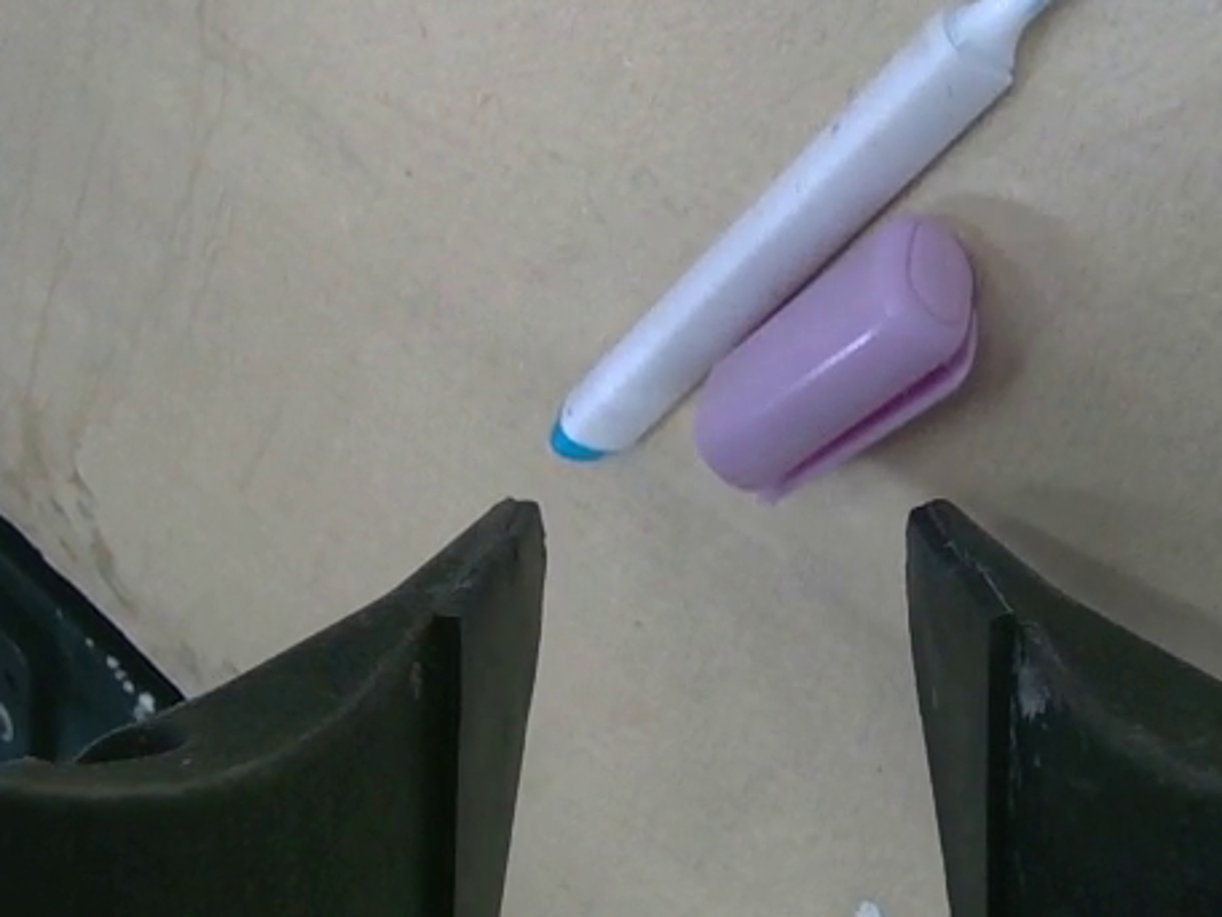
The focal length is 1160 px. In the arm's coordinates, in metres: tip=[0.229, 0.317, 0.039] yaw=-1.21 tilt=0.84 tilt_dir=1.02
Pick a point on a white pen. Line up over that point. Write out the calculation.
White pen: pixel (947, 76)
Spot straight below the gripper: (772, 499)
Gap right in the picture ≈ 0.019 m
Gap up in the picture ≈ 0.055 m
Picture right, in the arm's axes = (cos(yaw), sin(yaw)) = (cos(-1.21), sin(-1.21)) = (0.353, -0.936)
Picture up, in the arm's axes = (-sin(yaw), cos(yaw)) = (0.936, 0.353)
Move = gap right × picture right + gap up × picture up = 0.019 × (0.353, -0.936) + 0.055 × (0.936, 0.353) = (0.058, 0.002) m
Target = tip + move = (0.229, 0.317) + (0.058, 0.002) = (0.287, 0.319) m
Length of the move = √(0.058² + 0.002²) = 0.058 m
Lined up to begin with (within 0.02 m)? 0.058 ≥ 0.02, so no
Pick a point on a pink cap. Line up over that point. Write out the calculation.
Pink cap: pixel (861, 352)
Spot straight below the gripper: (772, 499)
Gap right in the picture ≈ 0.015 m
Gap up in the picture ≈ 0.022 m
Picture right, in the arm's axes = (cos(yaw), sin(yaw)) = (cos(-1.21), sin(-1.21)) = (0.353, -0.936)
Picture up, in the arm's axes = (-sin(yaw), cos(yaw)) = (0.936, 0.353)
Move = gap right × picture right + gap up × picture up = 0.015 × (0.353, -0.936) + 0.022 × (0.936, 0.353) = (0.026, -0.006) m
Target = tip + move = (0.229, 0.317) + (0.026, -0.006) = (0.255, 0.311) m
Length of the move = √(0.026² + (-0.006)²) = 0.027 m
Lined up to begin with (within 0.02 m)? 0.027 ≥ 0.02, so no
